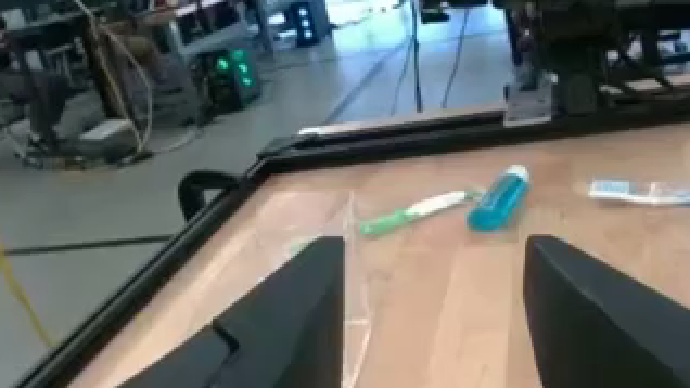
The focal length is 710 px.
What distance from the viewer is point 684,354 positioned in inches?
2.70

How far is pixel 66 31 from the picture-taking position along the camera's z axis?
14.633 ft

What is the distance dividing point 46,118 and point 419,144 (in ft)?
14.492

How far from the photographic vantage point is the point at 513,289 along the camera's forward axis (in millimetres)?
477

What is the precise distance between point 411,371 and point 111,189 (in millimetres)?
3665

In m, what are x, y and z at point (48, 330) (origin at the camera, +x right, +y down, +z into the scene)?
(-0.999, 0.457, 2.441)

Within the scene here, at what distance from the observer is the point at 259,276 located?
1.920 ft

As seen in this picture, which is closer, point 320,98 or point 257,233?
point 257,233

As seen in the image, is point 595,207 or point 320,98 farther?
point 320,98

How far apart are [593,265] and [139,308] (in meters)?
0.529

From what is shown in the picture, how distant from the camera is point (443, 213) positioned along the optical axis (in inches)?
24.31

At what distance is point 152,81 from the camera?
4.755 m

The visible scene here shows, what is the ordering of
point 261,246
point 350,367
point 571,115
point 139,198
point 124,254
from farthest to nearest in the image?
point 139,198 > point 124,254 > point 571,115 > point 261,246 > point 350,367

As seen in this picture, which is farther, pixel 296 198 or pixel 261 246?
pixel 296 198

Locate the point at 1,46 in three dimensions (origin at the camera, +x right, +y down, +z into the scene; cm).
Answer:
(-219.3, -94.6, 446.9)

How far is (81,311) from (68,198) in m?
1.516

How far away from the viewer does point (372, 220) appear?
2.107 feet

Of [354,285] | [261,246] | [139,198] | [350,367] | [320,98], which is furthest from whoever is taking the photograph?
[320,98]

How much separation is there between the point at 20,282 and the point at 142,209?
0.683 meters

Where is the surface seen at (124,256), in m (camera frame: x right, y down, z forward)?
(-0.892, 0.250, 2.909)

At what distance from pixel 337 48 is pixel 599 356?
5.750 meters

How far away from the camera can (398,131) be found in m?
0.826

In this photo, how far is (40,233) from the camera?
3.423m
